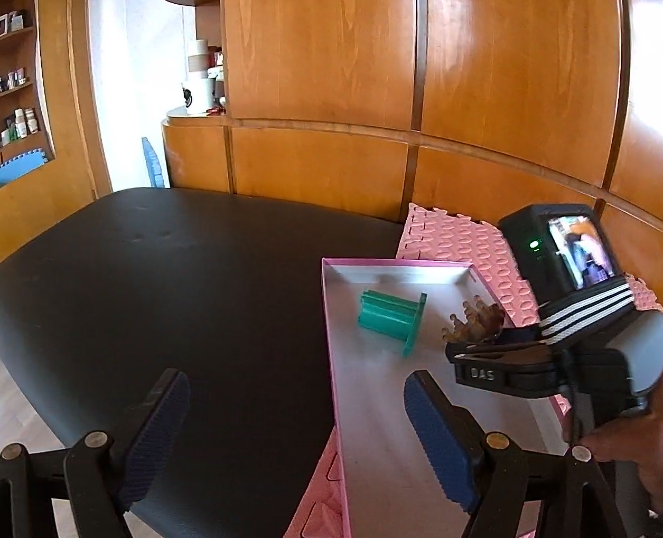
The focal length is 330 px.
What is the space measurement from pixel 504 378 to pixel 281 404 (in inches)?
7.40

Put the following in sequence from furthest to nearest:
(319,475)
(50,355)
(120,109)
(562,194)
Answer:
(120,109) > (562,194) > (50,355) > (319,475)

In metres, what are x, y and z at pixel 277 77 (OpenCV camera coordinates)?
(-0.093, -0.367, 0.539)

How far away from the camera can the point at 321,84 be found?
525 mm

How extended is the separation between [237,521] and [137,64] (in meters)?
1.69

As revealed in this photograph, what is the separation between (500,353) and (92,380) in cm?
38.1

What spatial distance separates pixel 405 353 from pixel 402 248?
0.656 feet

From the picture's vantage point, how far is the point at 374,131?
0.55 meters

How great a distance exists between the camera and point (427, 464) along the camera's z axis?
19.8 centimetres

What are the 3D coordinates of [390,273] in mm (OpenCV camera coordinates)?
(67, 5, 367)

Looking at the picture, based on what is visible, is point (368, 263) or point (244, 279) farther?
point (244, 279)

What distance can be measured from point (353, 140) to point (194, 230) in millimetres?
333

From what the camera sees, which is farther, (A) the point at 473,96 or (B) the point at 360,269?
(A) the point at 473,96

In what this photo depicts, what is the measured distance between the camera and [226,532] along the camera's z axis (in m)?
0.17

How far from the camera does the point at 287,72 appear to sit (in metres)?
0.53

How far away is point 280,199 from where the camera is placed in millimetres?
662

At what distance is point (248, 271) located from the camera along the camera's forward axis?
44.2 centimetres

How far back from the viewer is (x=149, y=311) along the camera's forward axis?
1.190 ft

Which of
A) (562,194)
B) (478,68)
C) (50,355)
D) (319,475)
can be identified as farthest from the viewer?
(562,194)

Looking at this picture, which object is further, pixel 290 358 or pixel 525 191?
pixel 525 191

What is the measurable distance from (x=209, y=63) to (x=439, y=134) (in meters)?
0.84

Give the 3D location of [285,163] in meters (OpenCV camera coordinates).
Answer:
(-0.092, -0.216, 0.638)

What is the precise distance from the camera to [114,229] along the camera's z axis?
1.805 feet
